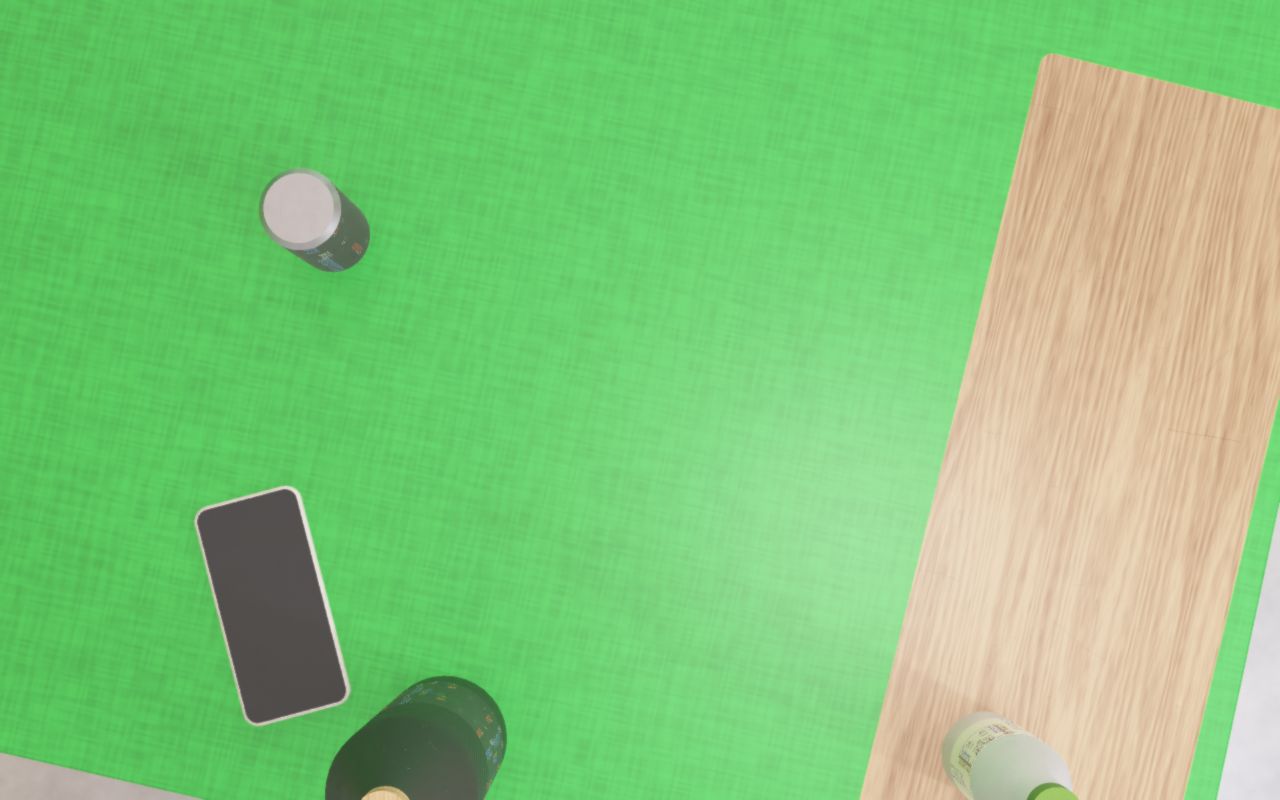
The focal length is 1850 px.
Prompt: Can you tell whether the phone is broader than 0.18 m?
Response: No

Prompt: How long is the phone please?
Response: 0.16 m

